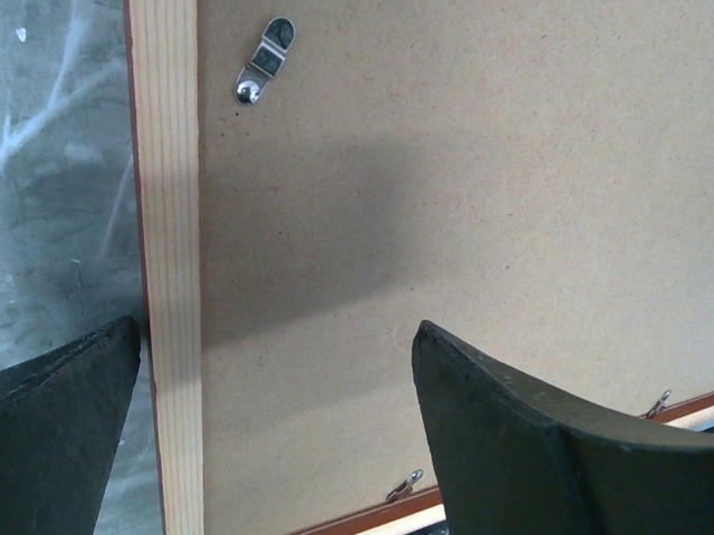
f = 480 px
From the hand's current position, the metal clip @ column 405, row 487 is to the right.
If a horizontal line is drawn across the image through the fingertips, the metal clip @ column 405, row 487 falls below it.
